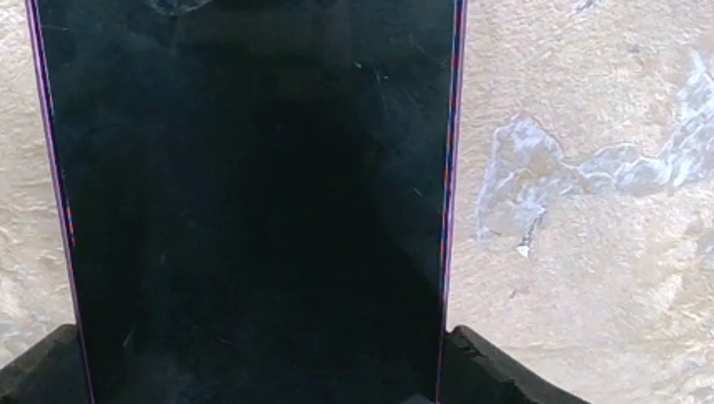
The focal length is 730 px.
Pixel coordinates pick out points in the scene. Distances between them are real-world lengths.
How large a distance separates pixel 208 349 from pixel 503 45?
8.2 cm

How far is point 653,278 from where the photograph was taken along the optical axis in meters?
0.189

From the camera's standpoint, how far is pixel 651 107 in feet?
0.524

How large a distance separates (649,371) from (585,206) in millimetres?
67

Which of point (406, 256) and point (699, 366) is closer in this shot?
point (406, 256)

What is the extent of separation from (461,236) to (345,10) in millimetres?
68

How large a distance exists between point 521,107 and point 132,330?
90mm

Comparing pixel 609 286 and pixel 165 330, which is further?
pixel 609 286

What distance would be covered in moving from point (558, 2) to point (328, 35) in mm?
47

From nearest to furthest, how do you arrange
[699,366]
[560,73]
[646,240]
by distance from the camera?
[560,73]
[646,240]
[699,366]

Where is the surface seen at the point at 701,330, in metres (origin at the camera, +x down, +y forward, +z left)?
(0.035, 0.203, -0.092)

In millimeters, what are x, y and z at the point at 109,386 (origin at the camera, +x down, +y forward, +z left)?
(37, 138, 50)

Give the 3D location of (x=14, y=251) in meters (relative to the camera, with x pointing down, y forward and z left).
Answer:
(0.011, 0.153, 0.076)

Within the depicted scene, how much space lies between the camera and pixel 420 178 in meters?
0.135

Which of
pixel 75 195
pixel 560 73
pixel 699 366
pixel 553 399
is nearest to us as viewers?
pixel 553 399

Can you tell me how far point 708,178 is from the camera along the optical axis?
6.82 inches

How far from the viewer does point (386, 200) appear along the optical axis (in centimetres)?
13.5

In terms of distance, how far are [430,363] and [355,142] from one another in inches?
1.95

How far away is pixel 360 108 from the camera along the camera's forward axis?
12.9 centimetres

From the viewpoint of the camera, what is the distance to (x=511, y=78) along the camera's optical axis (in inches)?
5.92

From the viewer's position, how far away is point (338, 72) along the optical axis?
126mm

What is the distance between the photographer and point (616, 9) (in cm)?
14.6

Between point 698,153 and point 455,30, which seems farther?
point 698,153
